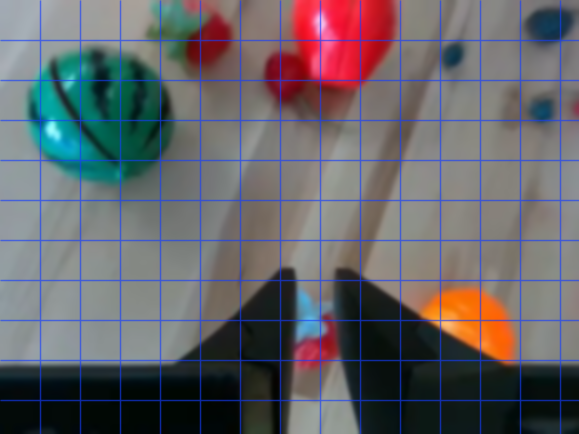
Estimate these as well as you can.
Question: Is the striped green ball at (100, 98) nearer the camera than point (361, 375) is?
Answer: no

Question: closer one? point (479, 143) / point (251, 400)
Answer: point (251, 400)

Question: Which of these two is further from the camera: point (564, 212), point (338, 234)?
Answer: point (564, 212)

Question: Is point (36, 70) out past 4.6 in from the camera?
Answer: yes

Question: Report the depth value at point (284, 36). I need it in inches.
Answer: 9.4

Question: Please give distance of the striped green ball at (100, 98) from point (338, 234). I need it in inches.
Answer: 5.5

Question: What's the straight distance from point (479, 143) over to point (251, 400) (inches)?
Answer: 10.4

